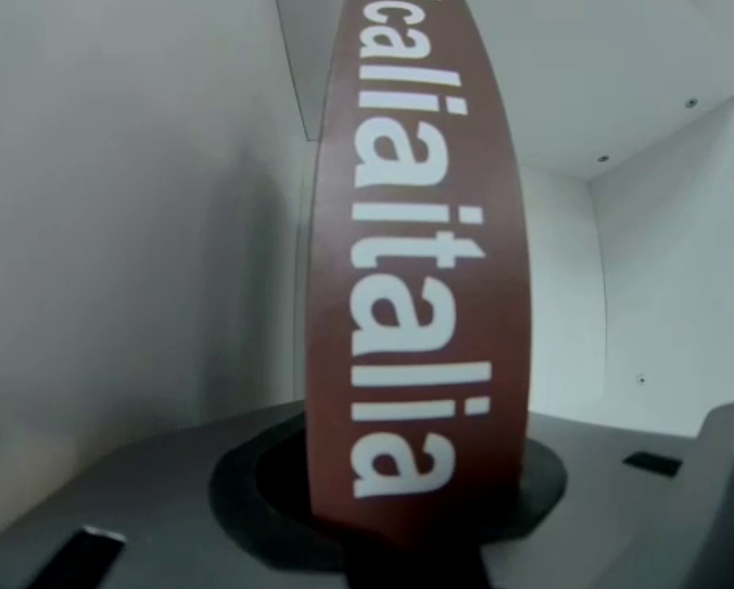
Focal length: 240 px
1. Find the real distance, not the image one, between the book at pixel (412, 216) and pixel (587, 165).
337 mm
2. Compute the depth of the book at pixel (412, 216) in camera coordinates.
55 mm
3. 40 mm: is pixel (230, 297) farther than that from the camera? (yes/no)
Yes
